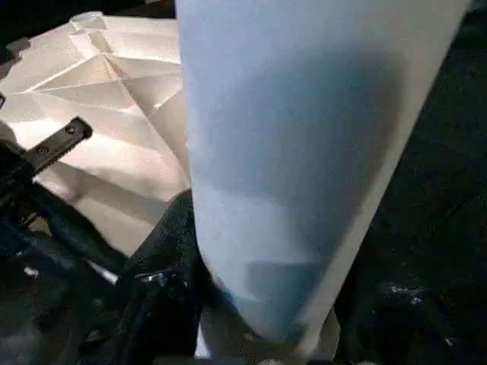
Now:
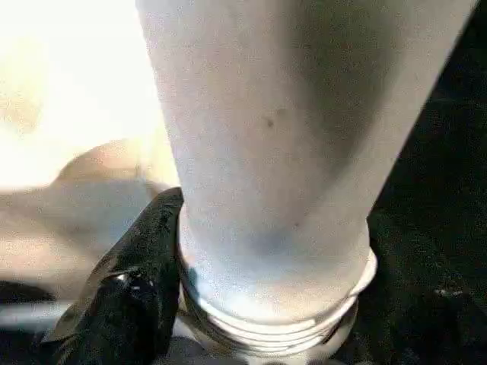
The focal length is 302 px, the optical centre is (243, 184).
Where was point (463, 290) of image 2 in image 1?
on the gripper
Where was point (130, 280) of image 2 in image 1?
on the gripper
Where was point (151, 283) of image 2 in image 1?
on the gripper
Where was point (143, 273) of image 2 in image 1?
on the gripper
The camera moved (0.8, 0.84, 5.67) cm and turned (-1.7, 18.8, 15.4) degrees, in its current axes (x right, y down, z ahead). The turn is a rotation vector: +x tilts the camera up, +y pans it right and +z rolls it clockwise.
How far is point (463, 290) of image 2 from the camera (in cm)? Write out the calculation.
Match in image 1: it moves with the camera, so can't triangulate
Depth by eye: about 6.1 cm
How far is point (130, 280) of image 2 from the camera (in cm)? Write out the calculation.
Match in image 1: it moves with the camera, so can't triangulate
Depth by eye: about 6.4 cm
